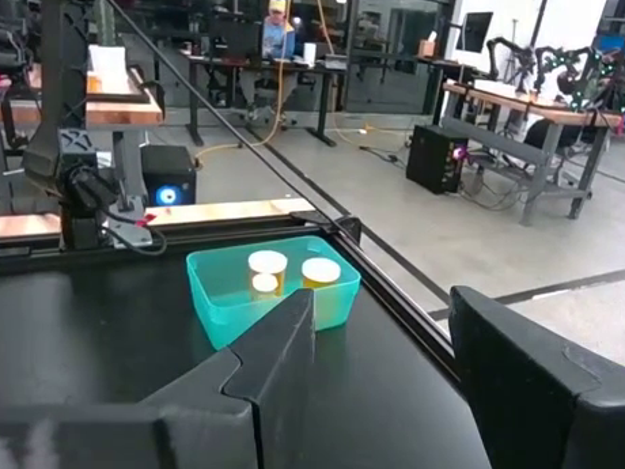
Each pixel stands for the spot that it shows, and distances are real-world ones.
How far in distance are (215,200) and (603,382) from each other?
9.626ft

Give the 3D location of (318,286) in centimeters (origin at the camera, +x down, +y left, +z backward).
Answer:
(6.1, -0.8, -52.5)

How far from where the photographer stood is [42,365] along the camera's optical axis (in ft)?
1.48

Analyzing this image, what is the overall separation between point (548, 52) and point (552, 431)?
377.5 centimetres

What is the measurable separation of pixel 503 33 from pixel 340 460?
4.00 metres

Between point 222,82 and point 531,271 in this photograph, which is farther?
point 222,82

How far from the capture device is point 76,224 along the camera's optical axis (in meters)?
0.61

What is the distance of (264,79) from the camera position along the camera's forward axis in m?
4.12

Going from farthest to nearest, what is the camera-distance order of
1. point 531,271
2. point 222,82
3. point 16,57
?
1. point 222,82
2. point 531,271
3. point 16,57

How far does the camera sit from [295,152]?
4.18 m

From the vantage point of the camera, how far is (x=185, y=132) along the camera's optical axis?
4.19m

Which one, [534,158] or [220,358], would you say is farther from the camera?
[534,158]

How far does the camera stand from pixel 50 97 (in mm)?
557

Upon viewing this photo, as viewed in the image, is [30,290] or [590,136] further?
[590,136]

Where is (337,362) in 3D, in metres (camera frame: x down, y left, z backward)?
(0.141, -0.028, -0.489)

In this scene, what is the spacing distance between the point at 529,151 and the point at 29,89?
2888 millimetres

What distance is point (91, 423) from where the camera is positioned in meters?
0.04

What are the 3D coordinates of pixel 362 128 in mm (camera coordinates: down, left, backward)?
(-1234, -583, -5142)

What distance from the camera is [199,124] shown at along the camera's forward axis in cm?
446.8

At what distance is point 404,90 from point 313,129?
4.058 feet

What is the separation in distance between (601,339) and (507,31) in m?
2.72

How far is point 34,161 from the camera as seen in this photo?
0.57 m

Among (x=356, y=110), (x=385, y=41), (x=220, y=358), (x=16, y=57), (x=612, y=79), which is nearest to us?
(x=220, y=358)
